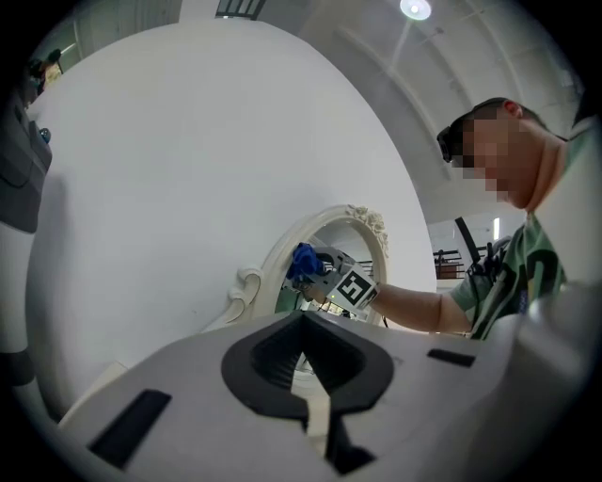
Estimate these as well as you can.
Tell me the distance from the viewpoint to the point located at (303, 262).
Close to 13.2 inches.

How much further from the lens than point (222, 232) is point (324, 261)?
Something like 1.9 inches.

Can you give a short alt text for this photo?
A fisheye view from a gripper shows a person in a green and white top reaching out in front of an ornate white mirror.

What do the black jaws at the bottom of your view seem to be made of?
They seem to be made of a flexible rubber or soft plastic.

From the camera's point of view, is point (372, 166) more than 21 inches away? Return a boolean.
true

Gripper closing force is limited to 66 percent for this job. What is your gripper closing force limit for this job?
66 percent

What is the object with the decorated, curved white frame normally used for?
It is a mirror, normally used for looking at your reflection.

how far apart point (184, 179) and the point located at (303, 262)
approx 14.0 inches

